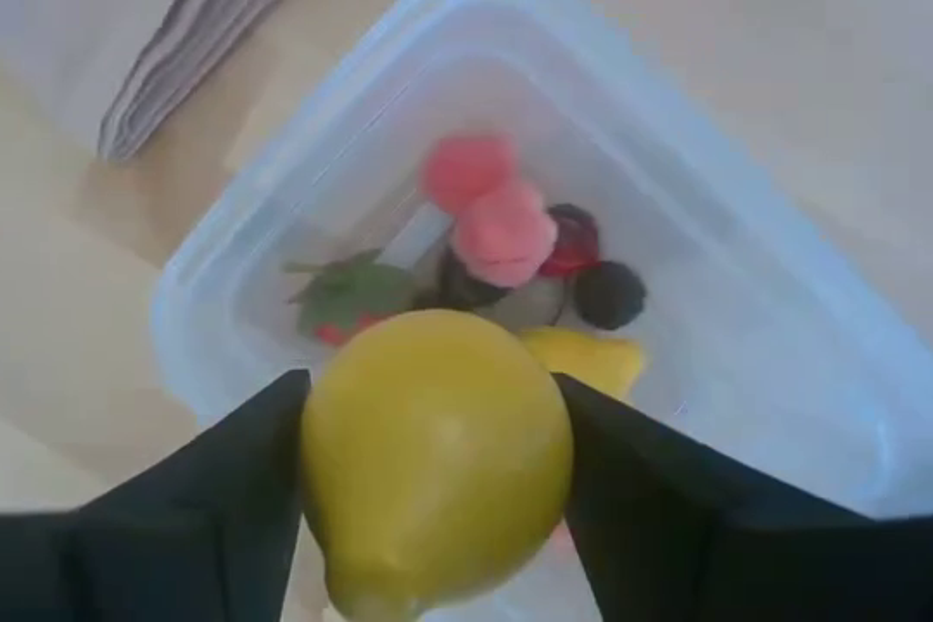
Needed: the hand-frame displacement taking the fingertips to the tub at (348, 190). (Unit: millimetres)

left 24, up 26, forward 103

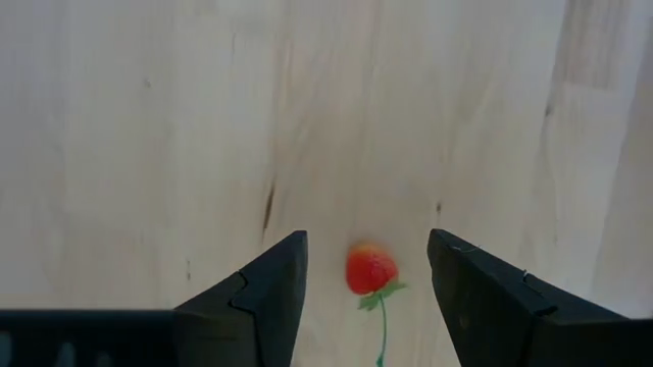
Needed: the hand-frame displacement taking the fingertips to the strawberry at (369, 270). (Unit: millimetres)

right 10, down 39, forward 42

